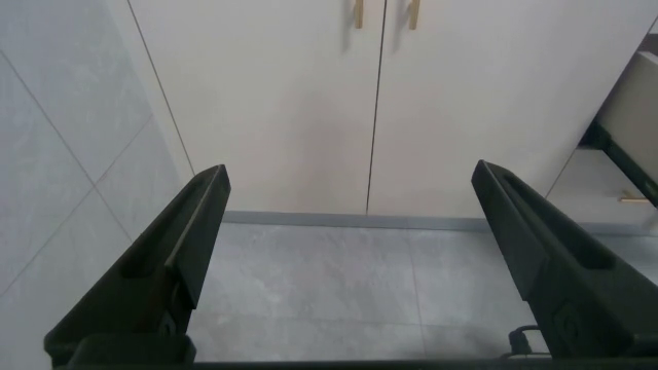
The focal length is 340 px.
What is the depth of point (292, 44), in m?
0.560
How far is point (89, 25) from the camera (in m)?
0.496
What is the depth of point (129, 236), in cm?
61.2
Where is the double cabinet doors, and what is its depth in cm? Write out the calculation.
Pixel: (369, 103)
Edge pixels: (170, 108), (596, 108)
Span in the image = 596 - 170 = 426 px
Actual span: about 80.3 cm
Depth = focal length * actual span / span in the image = 340 * 80.3 / 426 = 64.1 cm
